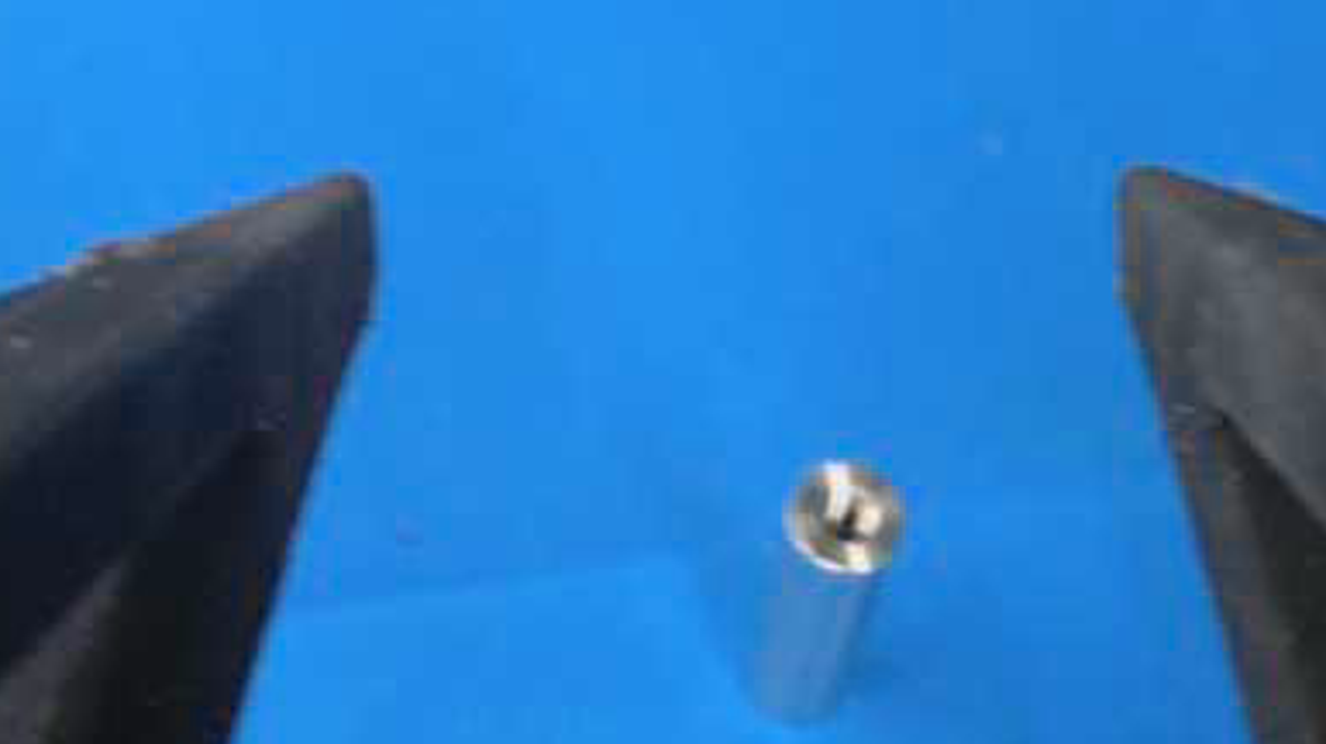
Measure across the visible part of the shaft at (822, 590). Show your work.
Actual size ≈ 1.0 cm
Edge pixels: (779, 574), (869, 609)
Size in pixels = √((869 − 779)² + (609 − 574)²) = 97 px
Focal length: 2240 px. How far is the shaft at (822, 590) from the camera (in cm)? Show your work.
Distance from the camera = focal length × actual size / size in pixels = 2240 × 1.0 / 97 = 23.1 cm
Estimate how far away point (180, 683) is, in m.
0.124
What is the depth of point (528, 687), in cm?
26.2
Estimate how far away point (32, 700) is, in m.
0.122
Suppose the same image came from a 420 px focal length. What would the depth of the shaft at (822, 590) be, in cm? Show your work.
Distance from the camera = focal length × actual size / size in pixels = 420 × 1.0 / 97 = 4.3 cm
